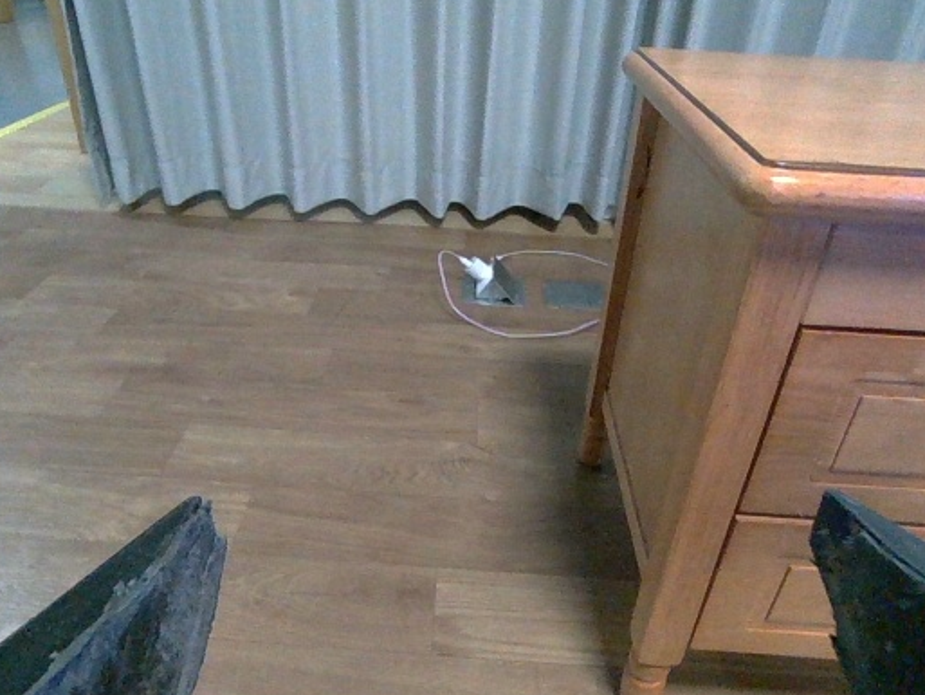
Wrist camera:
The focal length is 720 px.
You're trying to reach the wooden drawer located at (913, 280). Move left or right?
=> Right.
Give the distance from the end effector fingertips to the dresser. Give it in cm.
=> 39 cm.
